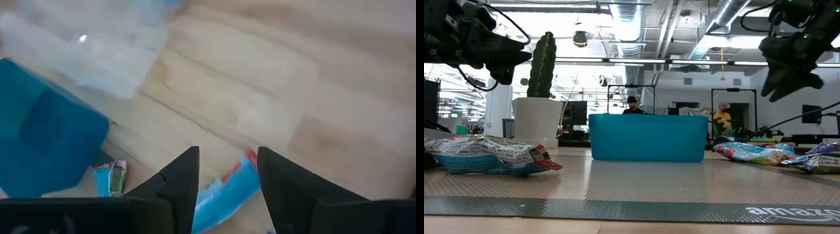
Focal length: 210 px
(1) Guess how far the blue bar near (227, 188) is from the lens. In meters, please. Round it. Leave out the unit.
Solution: 0.21
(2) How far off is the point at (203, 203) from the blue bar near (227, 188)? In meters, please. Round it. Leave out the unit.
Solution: 0.03
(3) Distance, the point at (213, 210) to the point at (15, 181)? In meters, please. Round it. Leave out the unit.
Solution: 0.24
